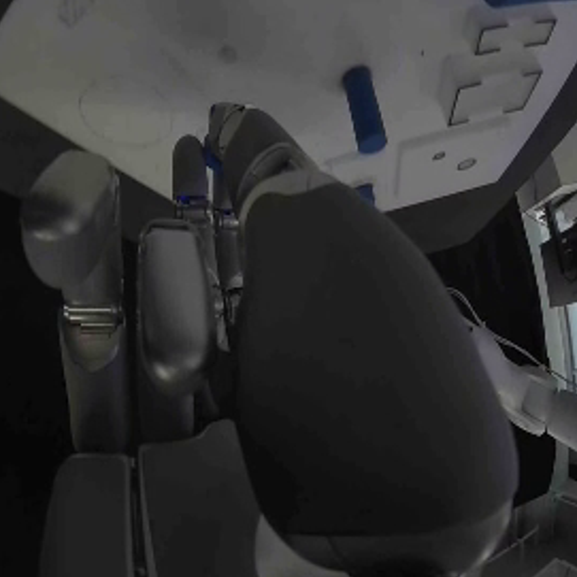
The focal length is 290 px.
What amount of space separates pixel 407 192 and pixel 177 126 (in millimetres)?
272

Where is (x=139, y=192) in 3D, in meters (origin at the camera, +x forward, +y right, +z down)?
(0.246, -0.144, -0.071)

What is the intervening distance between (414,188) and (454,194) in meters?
0.107

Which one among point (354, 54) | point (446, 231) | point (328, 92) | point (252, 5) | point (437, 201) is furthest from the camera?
point (446, 231)

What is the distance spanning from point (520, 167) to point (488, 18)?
292mm

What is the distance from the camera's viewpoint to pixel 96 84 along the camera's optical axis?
0.123m

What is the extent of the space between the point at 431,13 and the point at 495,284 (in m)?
1.502

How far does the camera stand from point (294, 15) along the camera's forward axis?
10.2 centimetres

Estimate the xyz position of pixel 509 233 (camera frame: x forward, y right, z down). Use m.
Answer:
(1.228, 1.163, -0.198)

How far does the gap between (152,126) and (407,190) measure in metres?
0.282

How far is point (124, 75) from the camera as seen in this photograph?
124 mm

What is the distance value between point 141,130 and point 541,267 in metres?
2.014

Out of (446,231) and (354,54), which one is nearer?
(354,54)

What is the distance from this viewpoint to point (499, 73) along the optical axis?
13.1 cm

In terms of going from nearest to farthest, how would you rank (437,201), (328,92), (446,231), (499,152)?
(328,92)
(499,152)
(437,201)
(446,231)

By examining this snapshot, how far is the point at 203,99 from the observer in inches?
6.11

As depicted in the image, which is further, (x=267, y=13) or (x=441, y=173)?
(x=441, y=173)

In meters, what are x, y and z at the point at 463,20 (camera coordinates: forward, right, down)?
(0.114, 0.101, -0.118)

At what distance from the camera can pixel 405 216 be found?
417mm

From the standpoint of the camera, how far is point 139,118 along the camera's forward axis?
0.513 ft

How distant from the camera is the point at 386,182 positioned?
29.1 centimetres

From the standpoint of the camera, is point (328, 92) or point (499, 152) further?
point (499, 152)

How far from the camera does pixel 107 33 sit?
0.098 meters
